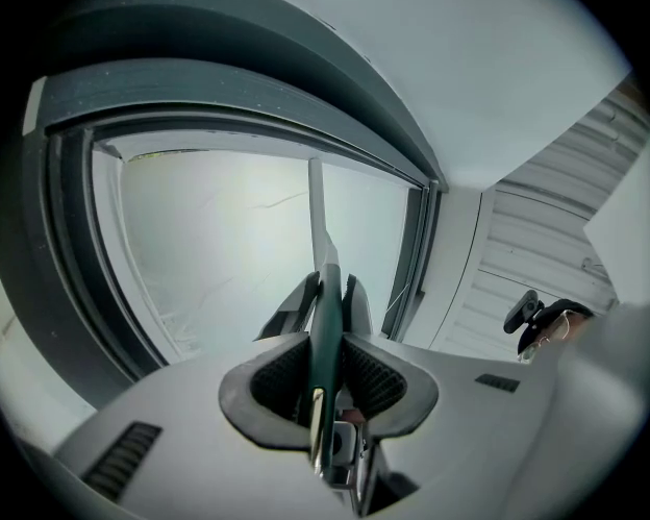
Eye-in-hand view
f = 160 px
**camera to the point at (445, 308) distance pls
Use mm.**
1207 mm

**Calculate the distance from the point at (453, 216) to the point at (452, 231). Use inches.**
4.9 in

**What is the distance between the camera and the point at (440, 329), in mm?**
1280 mm

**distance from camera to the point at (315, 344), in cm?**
9.2 cm

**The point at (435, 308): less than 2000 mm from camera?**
yes

